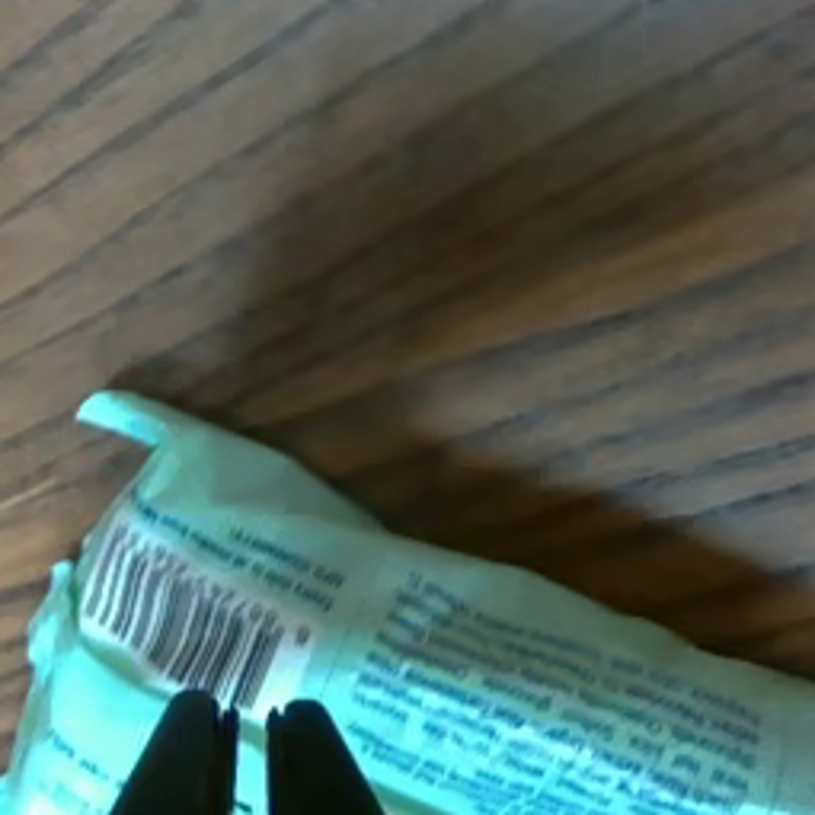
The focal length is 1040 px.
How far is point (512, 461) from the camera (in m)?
0.12
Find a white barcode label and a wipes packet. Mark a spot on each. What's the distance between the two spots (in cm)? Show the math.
White barcode label: pixel (209, 634), depth: about 12.4 cm
Wipes packet: pixel (644, 794), depth: about 11.3 cm
Difference across the image: about 5.0 cm
Depth difference = 12.4 - 11.3 = 1.1 cm
Straight-line distance = sqrt(difference across the image^2 + depth difference^2) = sqrt(5.0^2 + 1.1^2) = 5.1 cm
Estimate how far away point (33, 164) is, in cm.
12.9
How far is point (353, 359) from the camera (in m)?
0.13
